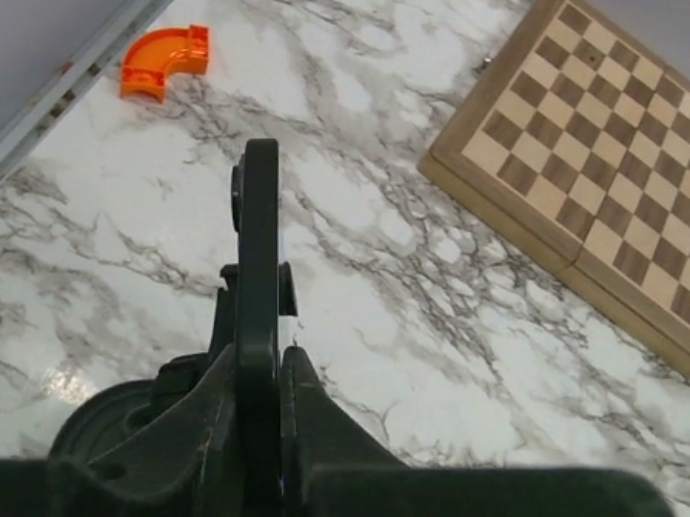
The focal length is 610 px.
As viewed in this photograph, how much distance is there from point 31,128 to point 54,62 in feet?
0.202

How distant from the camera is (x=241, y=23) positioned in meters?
0.504

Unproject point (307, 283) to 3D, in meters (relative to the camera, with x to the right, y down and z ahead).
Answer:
(-0.027, 0.018, 0.430)

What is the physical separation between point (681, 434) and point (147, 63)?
1.652 ft

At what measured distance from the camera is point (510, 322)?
477 millimetres

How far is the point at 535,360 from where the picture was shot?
471mm

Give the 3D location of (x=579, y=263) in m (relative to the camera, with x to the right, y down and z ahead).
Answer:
(0.184, 0.005, 0.491)

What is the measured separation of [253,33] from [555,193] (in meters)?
0.283

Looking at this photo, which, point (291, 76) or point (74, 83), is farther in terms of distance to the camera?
point (291, 76)

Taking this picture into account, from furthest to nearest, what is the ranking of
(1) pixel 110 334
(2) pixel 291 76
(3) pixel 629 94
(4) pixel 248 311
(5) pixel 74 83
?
(3) pixel 629 94 > (2) pixel 291 76 > (5) pixel 74 83 > (1) pixel 110 334 > (4) pixel 248 311

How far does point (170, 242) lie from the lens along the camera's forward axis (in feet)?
1.331

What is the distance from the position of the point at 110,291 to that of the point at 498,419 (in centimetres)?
28.5

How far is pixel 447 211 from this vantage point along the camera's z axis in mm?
499

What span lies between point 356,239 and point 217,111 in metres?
0.145

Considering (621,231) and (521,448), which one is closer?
(521,448)

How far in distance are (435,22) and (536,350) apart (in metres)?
0.320

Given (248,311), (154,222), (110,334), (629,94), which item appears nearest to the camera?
(248,311)

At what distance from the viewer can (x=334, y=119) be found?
498 millimetres

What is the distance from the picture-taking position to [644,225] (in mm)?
534

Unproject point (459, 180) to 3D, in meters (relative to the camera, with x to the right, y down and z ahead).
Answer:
(0.090, -0.061, 0.490)

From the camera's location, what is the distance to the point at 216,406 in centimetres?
9.9

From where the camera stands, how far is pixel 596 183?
534 mm

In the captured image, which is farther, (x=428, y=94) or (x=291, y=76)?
(x=428, y=94)
